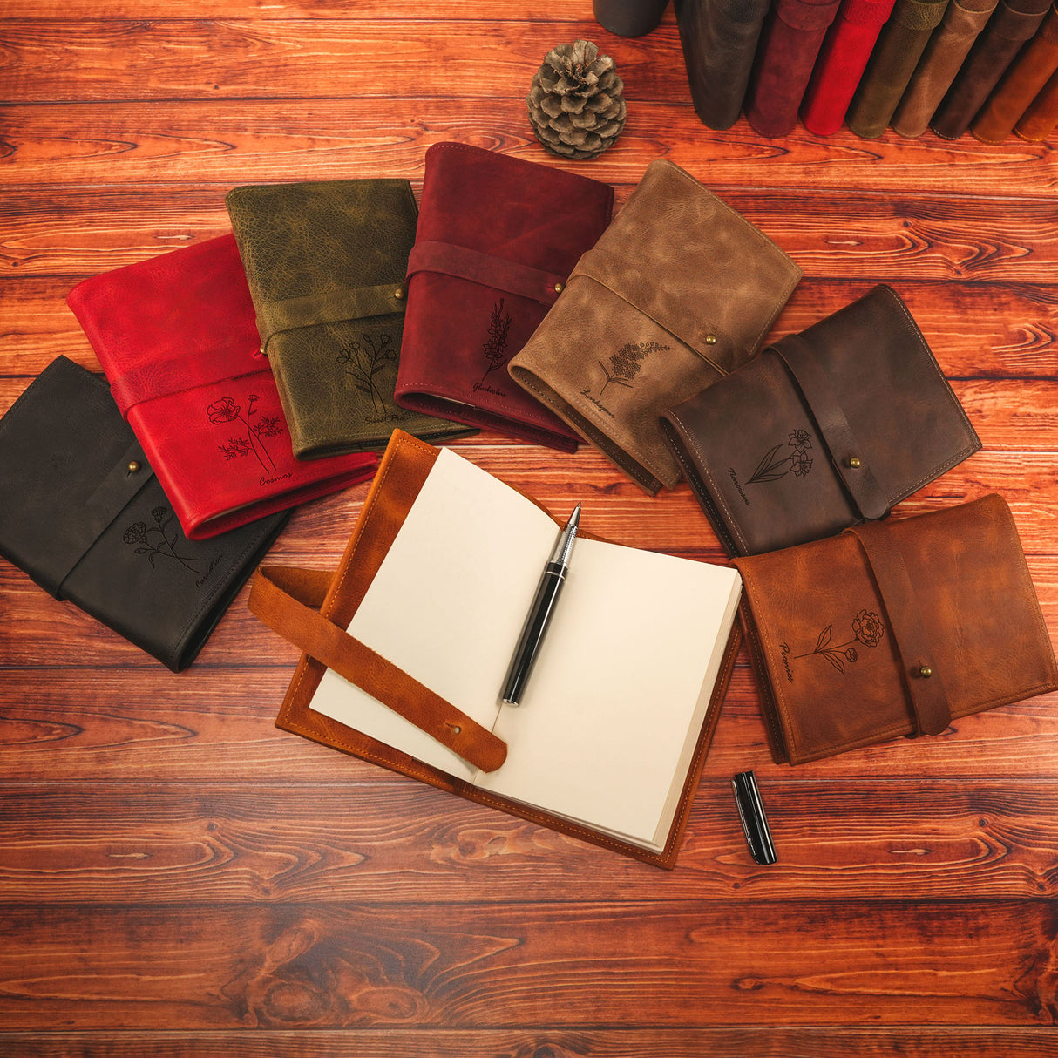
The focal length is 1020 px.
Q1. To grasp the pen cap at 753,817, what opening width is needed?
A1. 1.4 cm

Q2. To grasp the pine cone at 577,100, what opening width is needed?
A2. 6.9 cm

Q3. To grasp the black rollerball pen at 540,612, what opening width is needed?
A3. 1.2 cm

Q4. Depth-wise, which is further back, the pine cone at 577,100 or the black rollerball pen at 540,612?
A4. The pine cone

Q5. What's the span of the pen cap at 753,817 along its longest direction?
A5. 5.8 cm

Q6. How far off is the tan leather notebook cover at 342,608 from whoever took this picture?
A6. 56.6 cm

